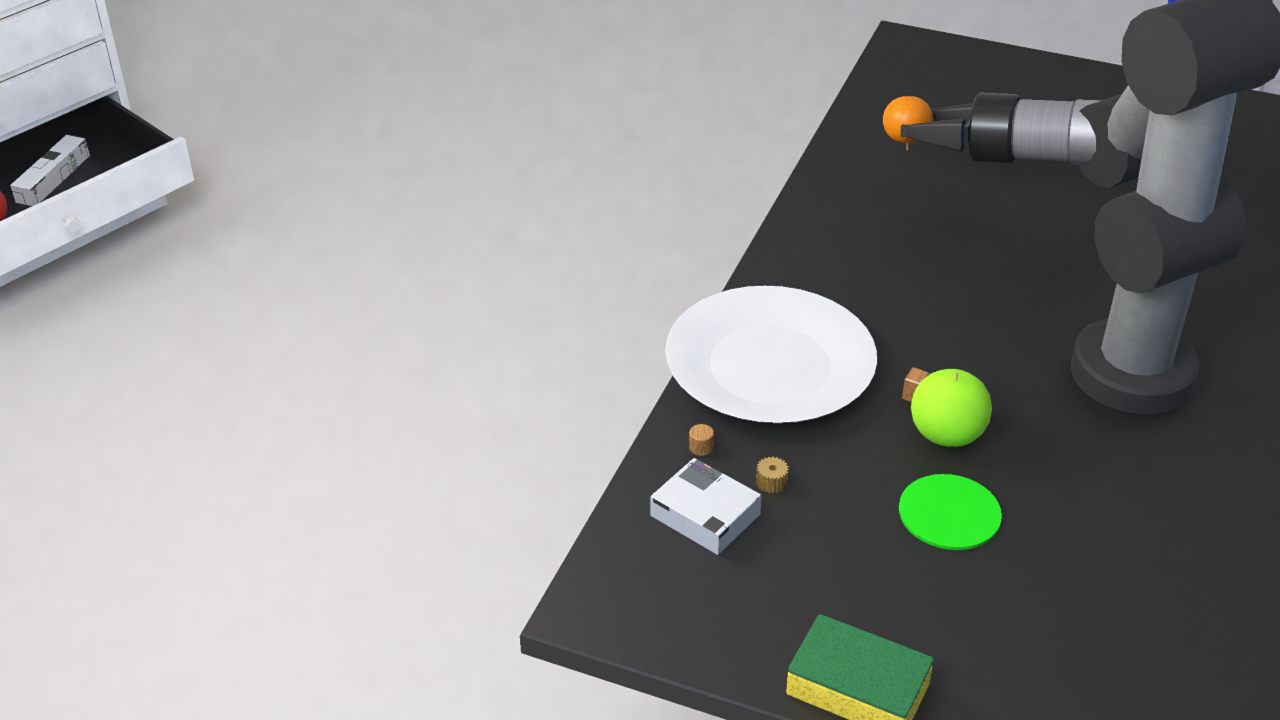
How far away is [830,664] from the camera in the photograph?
4.692ft

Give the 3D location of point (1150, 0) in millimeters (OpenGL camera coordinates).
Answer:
(1167, 822, -3688)

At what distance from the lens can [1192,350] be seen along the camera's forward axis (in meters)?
1.760

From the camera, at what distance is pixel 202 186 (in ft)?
10.255

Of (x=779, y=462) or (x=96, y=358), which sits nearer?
(x=779, y=462)

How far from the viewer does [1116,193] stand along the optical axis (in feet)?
6.719

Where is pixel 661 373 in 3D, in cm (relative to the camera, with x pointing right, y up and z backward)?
(3.6, -2.3, -270.5)

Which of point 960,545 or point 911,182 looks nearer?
point 960,545

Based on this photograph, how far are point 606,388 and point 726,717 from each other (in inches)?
49.32

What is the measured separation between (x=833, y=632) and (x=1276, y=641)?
1.371 feet

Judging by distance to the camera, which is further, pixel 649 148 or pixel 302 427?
pixel 649 148

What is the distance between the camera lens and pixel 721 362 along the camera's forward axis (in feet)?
5.883

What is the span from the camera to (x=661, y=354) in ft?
8.998

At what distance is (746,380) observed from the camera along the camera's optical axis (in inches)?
69.69

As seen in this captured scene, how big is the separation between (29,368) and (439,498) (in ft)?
2.567

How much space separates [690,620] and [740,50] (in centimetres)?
221.0

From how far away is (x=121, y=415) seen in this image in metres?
2.628
